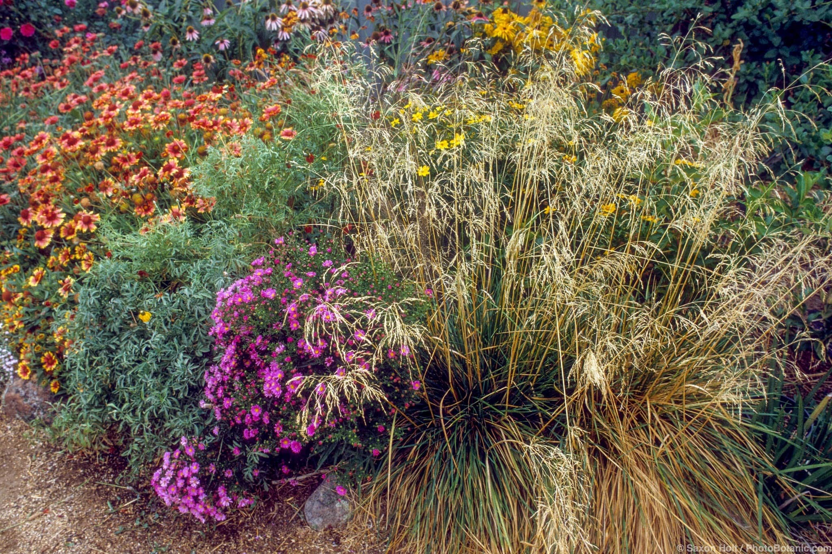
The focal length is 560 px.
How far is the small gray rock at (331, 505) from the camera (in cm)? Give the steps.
Endpoints: (320, 484), (344, 524)
Physical span ≈ 20.3 cm
Span in pixels = sqrt((344 - 320)^2 + (524 - 484)^2) = 47 px
Distance from the camera = focal length * physical span / span in pixels = 560 * 20.3 / 47 = 241.9 cm
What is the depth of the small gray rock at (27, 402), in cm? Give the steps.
Endpoints: (2, 400), (52, 399)
Physical span ≈ 27.8 cm
Span in pixels = sqrt((52 - 2)^2 + (400 - 399)^2) = 50 px
Distance from the camera = focal length * physical span / span in pixels = 560 * 27.8 / 50 = 311.4 cm
